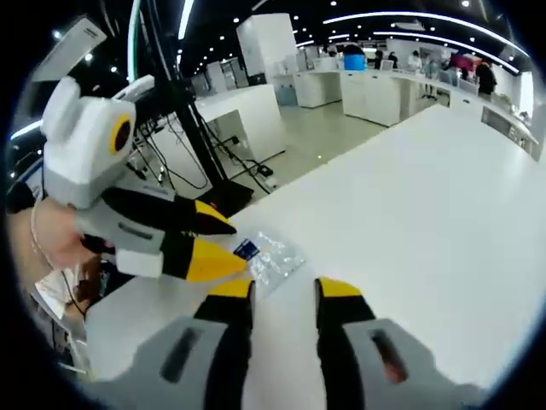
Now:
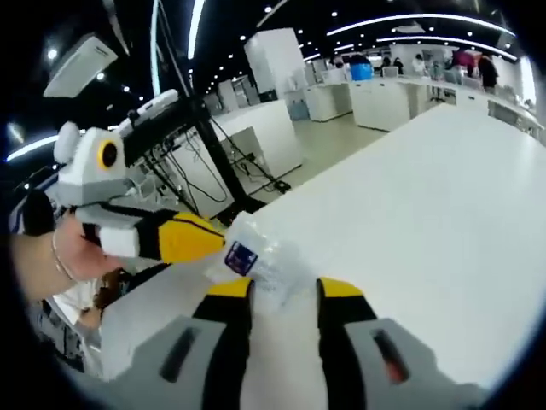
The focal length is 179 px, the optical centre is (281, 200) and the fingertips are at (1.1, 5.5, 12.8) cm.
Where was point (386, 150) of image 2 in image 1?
[381, 149]
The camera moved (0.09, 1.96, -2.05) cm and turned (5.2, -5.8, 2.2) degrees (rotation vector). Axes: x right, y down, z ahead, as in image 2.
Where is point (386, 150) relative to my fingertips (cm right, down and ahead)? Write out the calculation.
Same point in image 1: (381, 149)
Lens distortion: too large to triangulate
Depth by eye ≈ 24.0 cm
Right of the camera ≈ 16.6 cm
Down from the camera ≈ -7.9 cm
From the fingertips = (right, down, depth) − fingertips = (16.6, -7.9, 24.0) − (1.1, 5.5, 12.8) = (15.5, -13.4, 11.2) cm
Is that point where the fingertips would close? no
